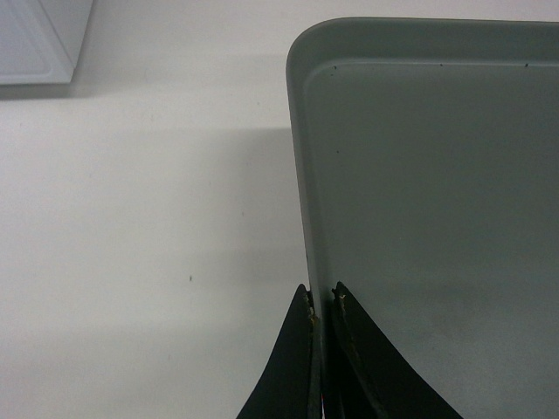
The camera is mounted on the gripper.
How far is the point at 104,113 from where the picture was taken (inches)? Around 8.3 in.
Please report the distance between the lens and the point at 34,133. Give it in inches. Around 7.9 in.
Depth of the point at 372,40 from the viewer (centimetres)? Around 15.1 cm.
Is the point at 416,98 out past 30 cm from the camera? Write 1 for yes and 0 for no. 0
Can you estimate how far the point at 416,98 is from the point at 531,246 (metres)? Around 0.074 m.
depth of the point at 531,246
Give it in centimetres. Around 11.7 cm.
